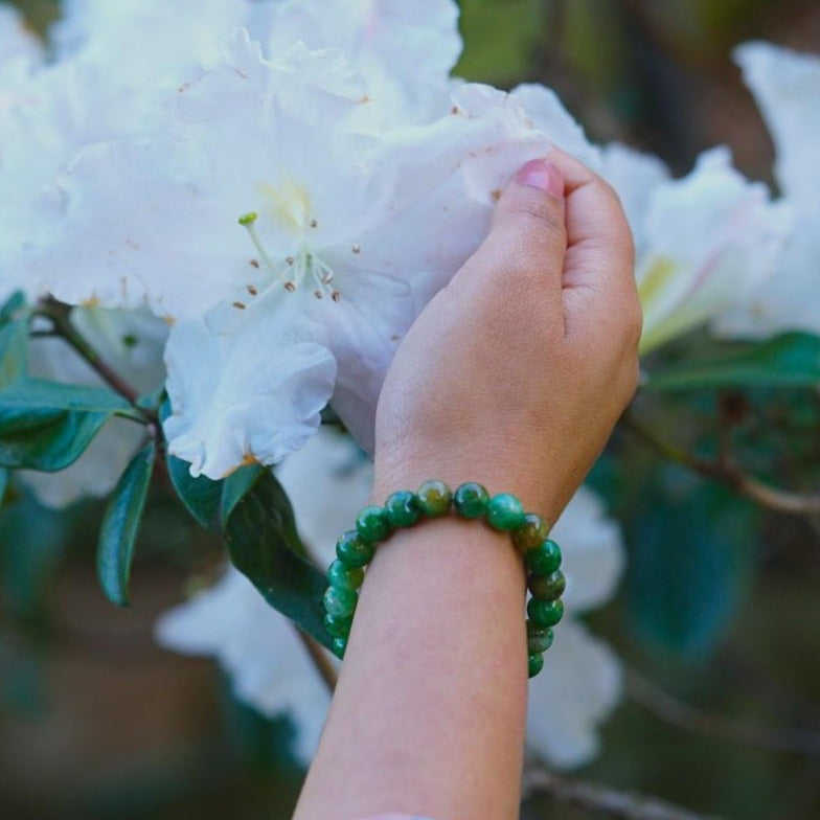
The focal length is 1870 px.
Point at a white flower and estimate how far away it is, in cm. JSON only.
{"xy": [287, 241], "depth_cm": 61.3}
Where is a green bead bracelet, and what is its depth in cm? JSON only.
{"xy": [465, 508], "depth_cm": 53.8}
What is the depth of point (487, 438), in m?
0.556
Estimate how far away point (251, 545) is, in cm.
59.9
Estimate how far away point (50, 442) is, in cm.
61.9
